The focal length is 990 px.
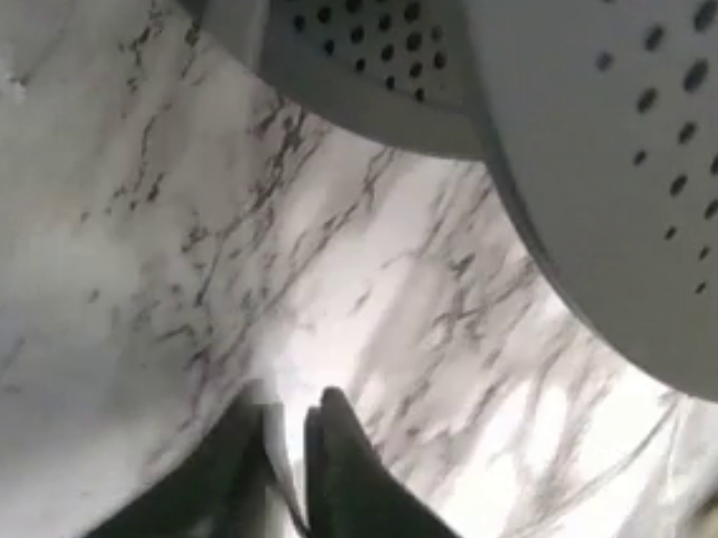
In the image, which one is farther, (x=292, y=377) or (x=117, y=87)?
(x=292, y=377)

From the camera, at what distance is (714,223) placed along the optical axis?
0.08 m

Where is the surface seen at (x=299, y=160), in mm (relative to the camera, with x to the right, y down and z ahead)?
(-9, -16, 143)

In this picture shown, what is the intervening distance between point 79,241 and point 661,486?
0.706 ft

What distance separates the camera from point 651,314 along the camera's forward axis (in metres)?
0.08

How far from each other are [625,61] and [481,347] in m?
0.14

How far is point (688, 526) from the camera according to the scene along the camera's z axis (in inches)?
12.68

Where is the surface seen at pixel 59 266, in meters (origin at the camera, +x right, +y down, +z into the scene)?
(-0.039, 0.000, 0.128)

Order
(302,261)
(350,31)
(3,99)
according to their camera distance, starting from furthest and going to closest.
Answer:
(302,261) > (350,31) > (3,99)

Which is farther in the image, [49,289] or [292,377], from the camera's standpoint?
[292,377]

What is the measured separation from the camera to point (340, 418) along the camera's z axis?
0.13 m

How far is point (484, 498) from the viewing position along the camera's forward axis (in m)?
0.23

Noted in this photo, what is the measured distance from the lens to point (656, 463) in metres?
0.28

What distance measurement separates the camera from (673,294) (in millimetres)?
84

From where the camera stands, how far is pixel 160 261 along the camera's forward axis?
0.14 metres

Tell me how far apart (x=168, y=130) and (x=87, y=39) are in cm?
1.7

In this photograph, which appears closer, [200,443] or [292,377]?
[200,443]

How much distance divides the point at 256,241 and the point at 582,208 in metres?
0.08

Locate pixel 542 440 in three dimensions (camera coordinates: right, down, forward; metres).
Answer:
(0.043, 0.040, 0.232)

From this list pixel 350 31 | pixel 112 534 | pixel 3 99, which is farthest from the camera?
pixel 350 31

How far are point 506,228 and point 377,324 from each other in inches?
1.17

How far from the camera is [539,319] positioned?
20.3 cm

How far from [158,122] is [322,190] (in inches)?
1.22
